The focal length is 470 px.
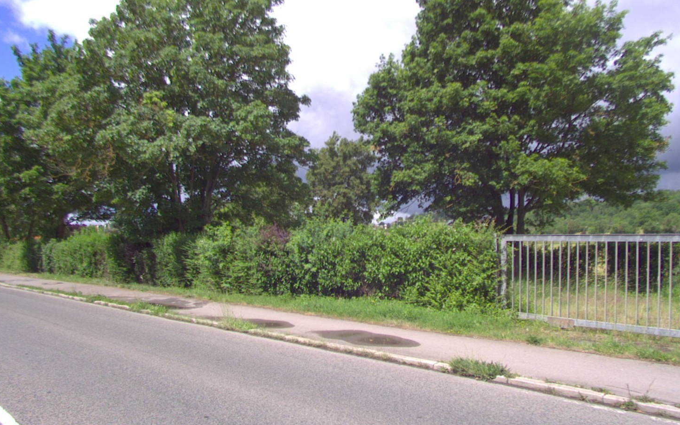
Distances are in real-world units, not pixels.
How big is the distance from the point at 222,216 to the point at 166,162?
626 centimetres

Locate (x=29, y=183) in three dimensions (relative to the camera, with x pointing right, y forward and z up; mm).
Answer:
(-17518, 26655, 1584)

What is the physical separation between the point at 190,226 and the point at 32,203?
66.7ft

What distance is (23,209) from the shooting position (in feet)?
124

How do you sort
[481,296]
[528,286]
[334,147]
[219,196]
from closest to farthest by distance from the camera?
[481,296] → [528,286] → [219,196] → [334,147]

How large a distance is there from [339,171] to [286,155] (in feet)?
60.7

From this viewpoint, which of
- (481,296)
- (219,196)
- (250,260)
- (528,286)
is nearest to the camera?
(481,296)

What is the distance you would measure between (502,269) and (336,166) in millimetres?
29611

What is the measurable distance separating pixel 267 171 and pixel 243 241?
5243 mm

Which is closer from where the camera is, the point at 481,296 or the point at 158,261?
the point at 481,296

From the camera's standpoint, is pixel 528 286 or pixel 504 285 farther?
pixel 528 286

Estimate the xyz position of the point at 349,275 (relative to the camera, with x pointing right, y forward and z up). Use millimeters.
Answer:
(251, 12126, -1614)

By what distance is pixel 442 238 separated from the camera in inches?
403

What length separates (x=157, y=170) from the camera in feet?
66.0

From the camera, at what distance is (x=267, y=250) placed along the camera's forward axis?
1380 centimetres

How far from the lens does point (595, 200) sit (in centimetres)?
1566

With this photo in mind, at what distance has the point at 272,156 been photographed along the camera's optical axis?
2169 cm

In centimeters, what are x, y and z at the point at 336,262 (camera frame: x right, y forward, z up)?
(-8, 1236, -130)

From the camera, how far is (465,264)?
1005 cm

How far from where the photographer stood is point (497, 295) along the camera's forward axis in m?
9.53

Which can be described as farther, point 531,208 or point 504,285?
point 531,208

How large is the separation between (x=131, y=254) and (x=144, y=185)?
3.24m

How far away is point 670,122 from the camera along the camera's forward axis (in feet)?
61.9
